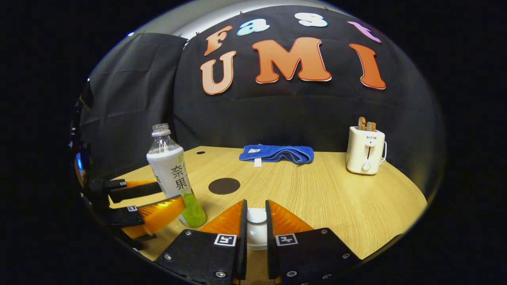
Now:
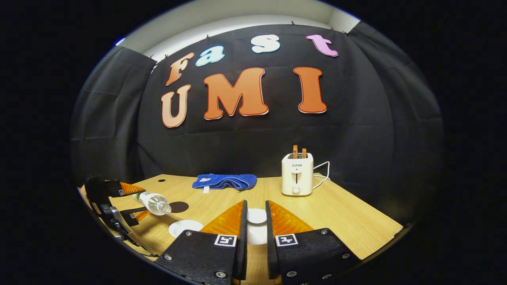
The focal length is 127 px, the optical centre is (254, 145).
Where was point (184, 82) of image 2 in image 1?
[227, 50]
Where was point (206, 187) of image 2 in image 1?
[258, 159]
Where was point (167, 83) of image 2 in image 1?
[205, 53]
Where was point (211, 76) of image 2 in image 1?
[260, 42]
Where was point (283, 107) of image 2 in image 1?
[345, 77]
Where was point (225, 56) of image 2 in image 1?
[271, 27]
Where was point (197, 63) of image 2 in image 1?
[239, 33]
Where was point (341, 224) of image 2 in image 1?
[406, 208]
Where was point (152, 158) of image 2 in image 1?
[189, 128]
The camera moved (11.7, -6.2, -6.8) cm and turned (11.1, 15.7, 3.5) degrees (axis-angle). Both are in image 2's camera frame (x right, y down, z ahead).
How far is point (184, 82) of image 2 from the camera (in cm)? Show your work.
Same point in image 1: (227, 50)
Lens distortion: too large to triangulate
Depth ≈ 68.1 cm
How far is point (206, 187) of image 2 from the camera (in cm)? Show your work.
Same point in image 1: (258, 159)
Lens distortion: too large to triangulate
Depth ≈ 57.8 cm
